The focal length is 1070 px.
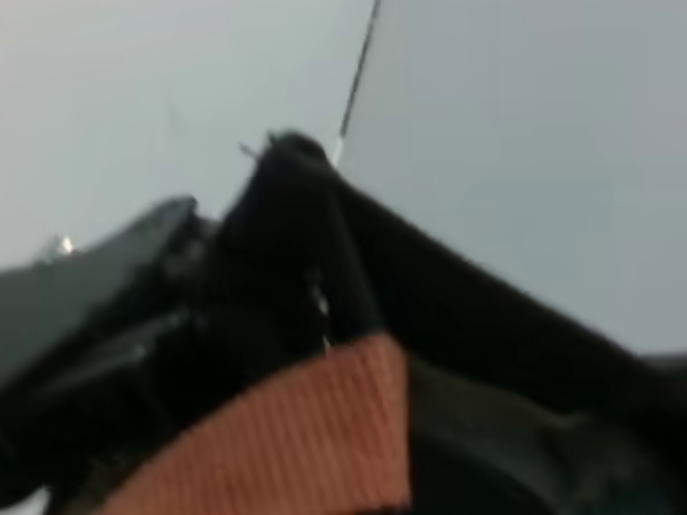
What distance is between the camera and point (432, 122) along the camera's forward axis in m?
0.878

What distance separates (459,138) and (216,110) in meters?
0.209

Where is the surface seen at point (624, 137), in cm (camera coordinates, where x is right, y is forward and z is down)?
(19.5, 74.0, -8.4)

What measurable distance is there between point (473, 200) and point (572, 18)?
0.515ft

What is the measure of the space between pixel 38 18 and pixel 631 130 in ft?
1.461

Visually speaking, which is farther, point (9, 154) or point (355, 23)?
point (355, 23)

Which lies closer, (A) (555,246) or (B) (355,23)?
(A) (555,246)

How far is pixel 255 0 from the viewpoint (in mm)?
921

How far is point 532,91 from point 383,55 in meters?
0.173

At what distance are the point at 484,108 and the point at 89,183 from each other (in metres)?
0.315

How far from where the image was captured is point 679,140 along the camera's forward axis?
702 millimetres

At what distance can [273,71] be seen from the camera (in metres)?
0.935

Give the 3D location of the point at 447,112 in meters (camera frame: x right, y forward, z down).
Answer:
(0.085, 0.869, -0.119)

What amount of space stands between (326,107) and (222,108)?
0.354ft

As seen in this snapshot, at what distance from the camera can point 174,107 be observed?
88.2cm

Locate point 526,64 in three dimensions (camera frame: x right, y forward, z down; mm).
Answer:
(141, 818, -149)

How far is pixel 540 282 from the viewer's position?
30.43 inches

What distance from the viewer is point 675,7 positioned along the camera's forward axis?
728 millimetres

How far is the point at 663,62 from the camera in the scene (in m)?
0.727

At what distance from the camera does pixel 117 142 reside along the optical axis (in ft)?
2.801
